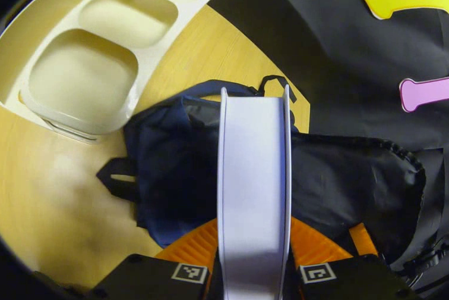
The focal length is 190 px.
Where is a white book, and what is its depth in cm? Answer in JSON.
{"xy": [255, 116], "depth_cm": 12.1}
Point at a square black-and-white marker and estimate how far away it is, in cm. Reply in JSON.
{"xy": [189, 272], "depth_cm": 5.9}
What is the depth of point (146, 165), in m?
0.207
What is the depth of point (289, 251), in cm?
9.3
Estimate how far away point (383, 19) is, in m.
0.268
